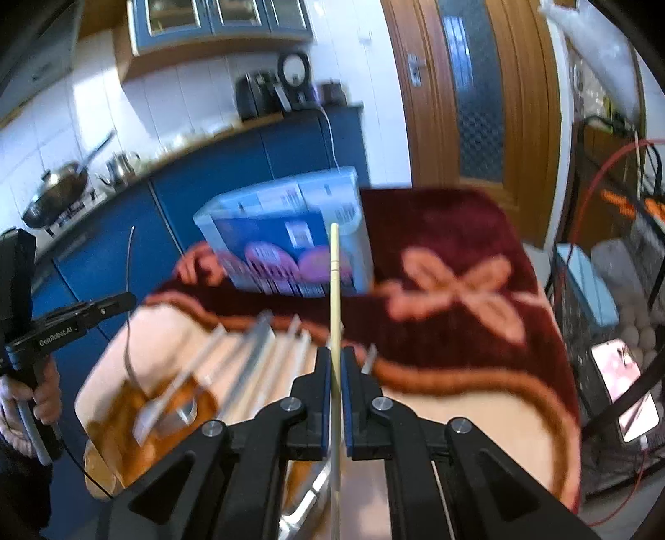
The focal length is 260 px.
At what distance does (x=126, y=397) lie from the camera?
20.2cm

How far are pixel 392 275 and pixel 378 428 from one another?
0.816ft

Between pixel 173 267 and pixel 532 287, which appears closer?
pixel 532 287

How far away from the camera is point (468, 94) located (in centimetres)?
93.0

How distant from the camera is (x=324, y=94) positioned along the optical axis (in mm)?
1174

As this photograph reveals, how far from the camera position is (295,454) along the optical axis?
0.200 feet

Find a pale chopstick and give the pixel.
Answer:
(334,282)

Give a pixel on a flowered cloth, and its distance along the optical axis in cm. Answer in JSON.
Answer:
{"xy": [457, 257], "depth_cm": 29.0}

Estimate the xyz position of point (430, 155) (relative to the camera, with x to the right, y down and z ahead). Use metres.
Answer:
(0.542, -0.652, 1.267)

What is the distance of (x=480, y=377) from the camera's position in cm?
16.3

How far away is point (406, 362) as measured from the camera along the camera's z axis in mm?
193

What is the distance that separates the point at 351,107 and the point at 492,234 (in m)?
1.321

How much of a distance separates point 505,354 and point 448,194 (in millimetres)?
348

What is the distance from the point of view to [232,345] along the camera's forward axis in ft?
0.800

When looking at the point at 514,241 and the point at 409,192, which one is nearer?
the point at 514,241

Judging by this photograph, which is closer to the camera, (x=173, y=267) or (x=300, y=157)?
(x=173, y=267)

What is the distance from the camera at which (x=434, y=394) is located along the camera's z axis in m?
0.164

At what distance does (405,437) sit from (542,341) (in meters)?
0.202

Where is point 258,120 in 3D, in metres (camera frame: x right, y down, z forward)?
(-0.283, -0.587, 0.847)
